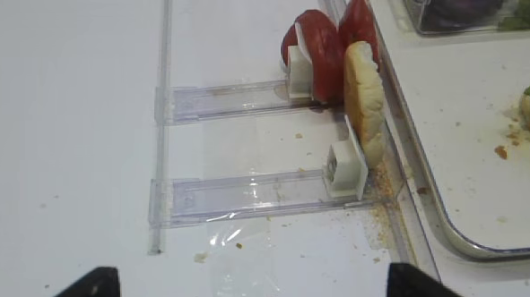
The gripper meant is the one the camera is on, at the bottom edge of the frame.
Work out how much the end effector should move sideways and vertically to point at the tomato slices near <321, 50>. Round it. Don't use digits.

right by five centimetres, up by five centimetres

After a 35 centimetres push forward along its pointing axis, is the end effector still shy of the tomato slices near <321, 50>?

no

